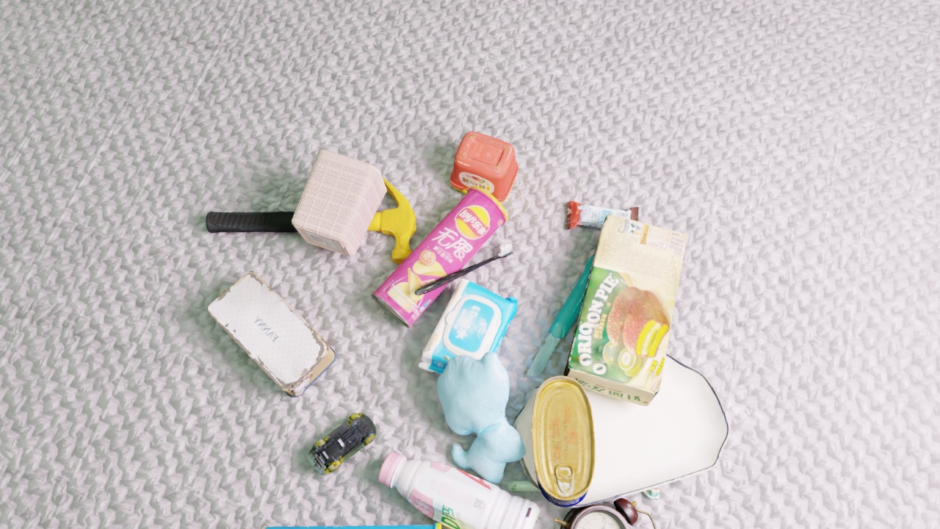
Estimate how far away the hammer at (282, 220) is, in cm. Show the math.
Edges: (206, 214), (410, 247)
Physical size across the view: about 29.8 cm
Apparent size = sqrt((410 - 206)^2 + (247 - 214)^2) = 207 px
Focal length: about 670 px
Depth = focal length * physical size / apparent size = 670 * 29.8 / 207 = 96.5 cm
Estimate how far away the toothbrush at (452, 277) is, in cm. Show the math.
Edges: (417, 294), (512, 244)
Physical size across the view: about 14.5 cm
Apparent size = sqrt((512 - 417)^2 + (294 - 244)^2) = 107 px
Depth = focal length * physical size / apparent size = 670 * 14.5 / 107 = 90.8 cm
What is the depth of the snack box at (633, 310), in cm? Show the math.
Edges: (651, 224), (608, 396)
Physical size across the view: about 23.2 cm
Apparent size = sqrt((651 - 608)^2 + (396 - 224)^2) = 177 px
Depth = focal length * physical size / apparent size = 670 * 23.2 / 177 = 87.8 cm
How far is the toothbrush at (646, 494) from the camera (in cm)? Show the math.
Edges: (506, 485), (660, 494)
Physical size across the view: about 19.4 cm
Apparent size = sqrt((660 - 506)^2 + (494 - 485)^2) = 154 px
Depth = focal length * physical size / apparent size = 670 * 19.4 / 154 = 84.4 cm
